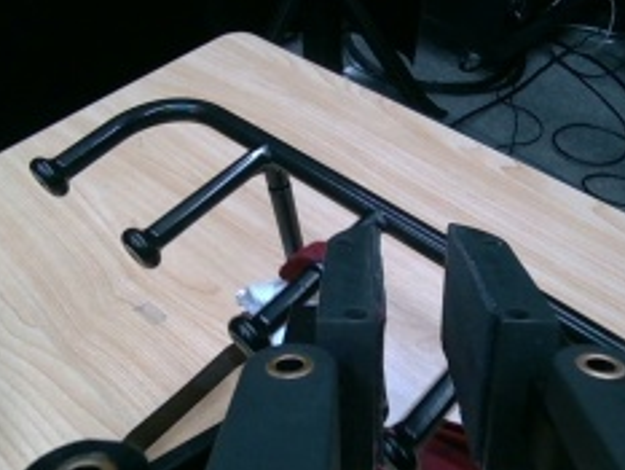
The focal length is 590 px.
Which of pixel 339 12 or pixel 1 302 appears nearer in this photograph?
pixel 1 302

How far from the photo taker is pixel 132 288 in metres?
0.397

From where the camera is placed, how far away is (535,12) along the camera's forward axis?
1.634m

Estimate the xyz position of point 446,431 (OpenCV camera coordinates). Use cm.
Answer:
(4.5, 6.6, 19.1)

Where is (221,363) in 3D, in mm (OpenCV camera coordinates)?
(-49, 71, 322)

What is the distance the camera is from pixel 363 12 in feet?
4.770

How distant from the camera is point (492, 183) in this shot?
1.423 feet

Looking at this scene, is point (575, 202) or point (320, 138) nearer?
point (575, 202)

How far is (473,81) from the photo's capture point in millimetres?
1603

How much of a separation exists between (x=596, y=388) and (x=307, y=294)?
0.083 metres

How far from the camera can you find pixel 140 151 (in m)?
0.494

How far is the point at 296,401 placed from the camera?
0.065 m

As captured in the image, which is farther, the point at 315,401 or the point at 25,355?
the point at 25,355

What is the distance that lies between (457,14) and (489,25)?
91mm

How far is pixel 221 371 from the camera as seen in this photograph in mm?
325

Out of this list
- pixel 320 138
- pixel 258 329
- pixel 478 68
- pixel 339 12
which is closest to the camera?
pixel 258 329

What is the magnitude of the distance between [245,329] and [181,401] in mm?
194

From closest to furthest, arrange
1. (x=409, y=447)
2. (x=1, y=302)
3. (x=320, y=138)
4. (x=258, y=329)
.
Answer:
1. (x=409, y=447)
2. (x=258, y=329)
3. (x=1, y=302)
4. (x=320, y=138)

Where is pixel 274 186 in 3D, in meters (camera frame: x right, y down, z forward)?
(-0.012, -0.016, 0.192)

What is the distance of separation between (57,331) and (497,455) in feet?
1.166

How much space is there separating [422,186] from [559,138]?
116.1 cm

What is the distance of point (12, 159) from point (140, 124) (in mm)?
356

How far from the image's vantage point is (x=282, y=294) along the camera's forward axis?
139mm
